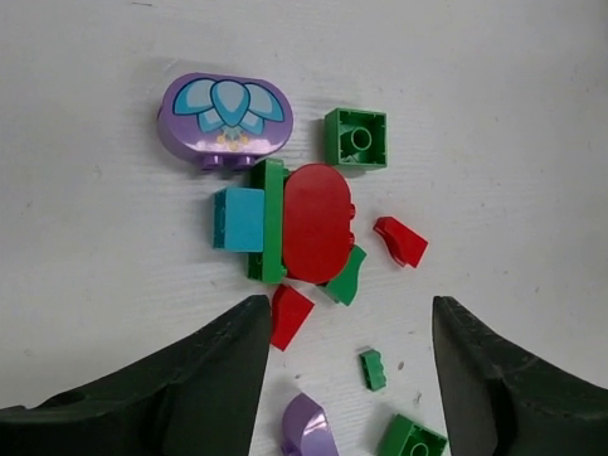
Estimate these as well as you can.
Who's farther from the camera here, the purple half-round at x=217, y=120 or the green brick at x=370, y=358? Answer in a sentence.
In terms of distance to the camera, between the purple half-round at x=217, y=120 and the green brick at x=370, y=358 the larger belongs to the green brick.
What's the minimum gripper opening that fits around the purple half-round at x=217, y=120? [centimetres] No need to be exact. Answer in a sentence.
In reality, the purple half-round at x=217, y=120 is 4 centimetres wide.
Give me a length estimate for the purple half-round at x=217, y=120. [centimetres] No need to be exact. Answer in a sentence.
Judging from the image, the purple half-round at x=217, y=120 is about 6 centimetres long.
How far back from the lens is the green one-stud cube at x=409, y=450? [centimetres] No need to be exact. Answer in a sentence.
The distance between the lens and the green one-stud cube at x=409, y=450 is 30 centimetres.
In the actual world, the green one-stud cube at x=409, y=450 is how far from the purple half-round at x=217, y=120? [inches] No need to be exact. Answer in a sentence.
In the real scene, the green one-stud cube at x=409, y=450 and the purple half-round at x=217, y=120 are separated by 9 inches, point to point.
